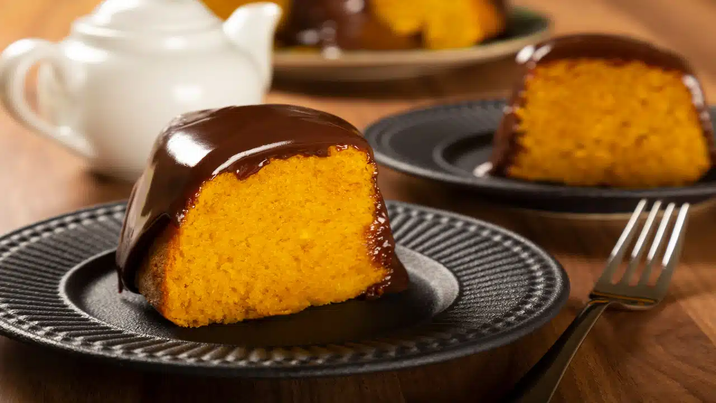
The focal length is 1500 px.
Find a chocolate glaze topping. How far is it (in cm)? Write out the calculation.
Pixel: (245, 158)
Endpoints: (137, 180), (373, 163)
Span in pixels = sqrt((373 - 137)^2 + (180 - 163)^2) = 237 px
Real span: about 7.9 cm
Distance from the camera = focal length * real span / span in pixels = 1500 * 7.9 / 237 = 50.0 cm
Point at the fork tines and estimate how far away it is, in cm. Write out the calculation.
Pixel: (653, 249)
Endpoints: (597, 288), (686, 203)
Span in pixels = sqrt((686 - 597)^2 + (288 - 203)^2) = 123 px
Real span: about 4.5 cm
Distance from the camera = focal length * real span / span in pixels = 1500 * 4.5 / 123 = 54.9 cm
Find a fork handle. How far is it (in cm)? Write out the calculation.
Pixel: (556, 359)
Endpoints: (521, 402), (603, 300)
Span in pixels = sqrt((603 - 521)^2 + (402 - 300)^2) = 131 px
Real span: about 4.0 cm
Distance from the camera = focal length * real span / span in pixels = 1500 * 4.0 / 131 = 45.8 cm
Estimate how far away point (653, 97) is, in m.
0.655
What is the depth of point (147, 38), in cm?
65.5
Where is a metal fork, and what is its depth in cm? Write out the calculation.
Pixel: (611, 296)
Endpoints: (522, 401), (688, 204)
Span in pixels = sqrt((688 - 522)^2 + (401 - 204)^2) = 258 px
Real span: about 8.9 cm
Distance from the camera = focal length * real span / span in pixels = 1500 * 8.9 / 258 = 51.7 cm
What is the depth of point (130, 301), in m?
0.507
